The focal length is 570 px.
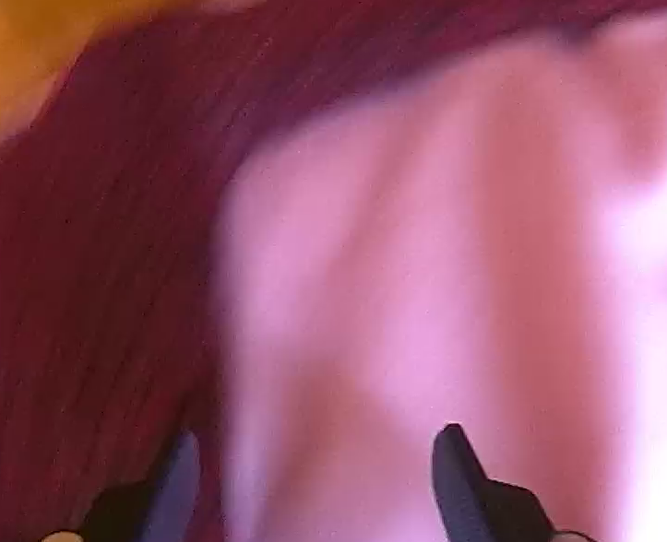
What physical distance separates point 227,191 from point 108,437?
11.8 centimetres

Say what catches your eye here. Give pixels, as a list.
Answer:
- sweater [17, 347]

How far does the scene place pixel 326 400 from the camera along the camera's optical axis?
0.17 m

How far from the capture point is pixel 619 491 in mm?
122

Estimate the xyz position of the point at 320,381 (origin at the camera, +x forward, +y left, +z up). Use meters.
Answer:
(0.175, 0.004, -0.034)

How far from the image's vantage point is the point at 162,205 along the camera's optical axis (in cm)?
25.9

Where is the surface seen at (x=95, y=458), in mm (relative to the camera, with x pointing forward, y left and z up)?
(193, 90, -70)

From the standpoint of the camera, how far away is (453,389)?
0.16 meters

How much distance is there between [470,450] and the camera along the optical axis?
102 millimetres

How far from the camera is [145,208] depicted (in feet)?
0.86

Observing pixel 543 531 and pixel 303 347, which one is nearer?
pixel 543 531

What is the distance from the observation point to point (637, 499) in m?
0.12

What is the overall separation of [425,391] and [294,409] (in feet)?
0.14

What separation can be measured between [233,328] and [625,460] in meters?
0.14

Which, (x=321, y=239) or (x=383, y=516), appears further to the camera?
(x=321, y=239)

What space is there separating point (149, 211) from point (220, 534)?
157 millimetres

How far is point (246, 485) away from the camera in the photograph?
0.17 metres
